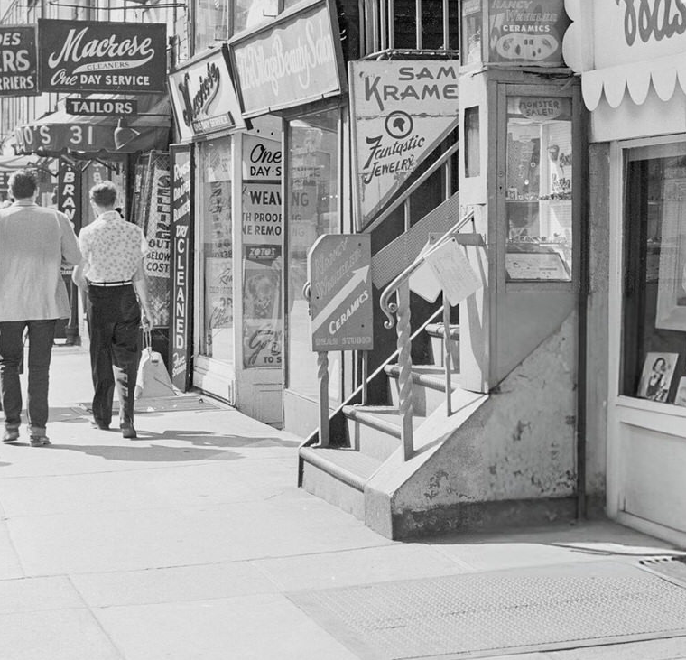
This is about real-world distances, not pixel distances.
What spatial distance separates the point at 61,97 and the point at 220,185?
9458 millimetres

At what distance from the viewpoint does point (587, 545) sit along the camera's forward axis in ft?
24.2

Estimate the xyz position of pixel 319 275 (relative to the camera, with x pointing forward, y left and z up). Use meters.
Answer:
(9.12, 0.15, 0.33)

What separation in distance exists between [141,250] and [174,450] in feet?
5.13

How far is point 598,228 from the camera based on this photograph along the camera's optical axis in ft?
25.6

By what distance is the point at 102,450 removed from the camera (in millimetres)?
10859

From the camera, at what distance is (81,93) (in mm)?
15875

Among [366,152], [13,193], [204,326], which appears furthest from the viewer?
[204,326]

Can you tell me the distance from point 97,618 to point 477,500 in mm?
2306

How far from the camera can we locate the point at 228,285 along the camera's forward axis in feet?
47.1

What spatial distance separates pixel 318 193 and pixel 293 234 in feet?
1.56

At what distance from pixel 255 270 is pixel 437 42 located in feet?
13.1

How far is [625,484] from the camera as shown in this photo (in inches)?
309

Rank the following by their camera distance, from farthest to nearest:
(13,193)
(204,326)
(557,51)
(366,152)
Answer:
(204,326), (13,193), (366,152), (557,51)

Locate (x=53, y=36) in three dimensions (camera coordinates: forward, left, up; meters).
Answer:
(15.24, 2.99, 3.03)

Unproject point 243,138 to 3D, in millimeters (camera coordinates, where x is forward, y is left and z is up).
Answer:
(13416, 907, 1737)

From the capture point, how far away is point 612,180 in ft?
25.5

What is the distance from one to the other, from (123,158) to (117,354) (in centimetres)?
781

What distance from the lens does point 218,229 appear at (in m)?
14.5

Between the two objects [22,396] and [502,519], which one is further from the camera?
[22,396]

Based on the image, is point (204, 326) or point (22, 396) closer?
point (22, 396)

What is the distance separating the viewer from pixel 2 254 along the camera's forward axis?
35.7ft

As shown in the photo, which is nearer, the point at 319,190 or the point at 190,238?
the point at 319,190
